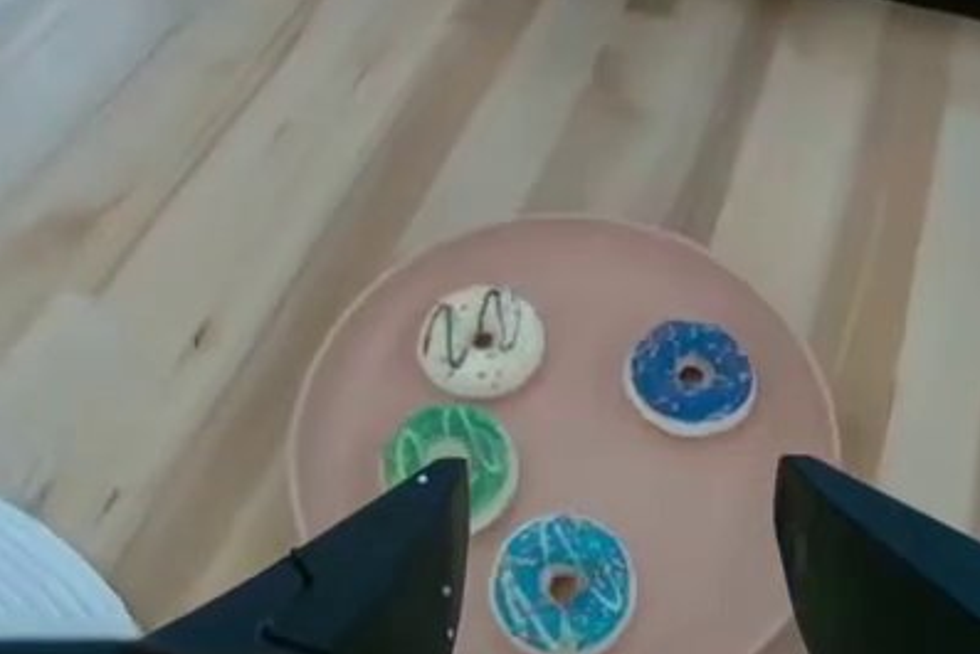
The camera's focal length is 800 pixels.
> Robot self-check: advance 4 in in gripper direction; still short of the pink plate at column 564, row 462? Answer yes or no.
Yes.
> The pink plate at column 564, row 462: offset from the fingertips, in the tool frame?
Left: 0.3 in, down: 3.3 in, forward: 6.9 in.
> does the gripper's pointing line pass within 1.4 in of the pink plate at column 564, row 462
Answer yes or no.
No.
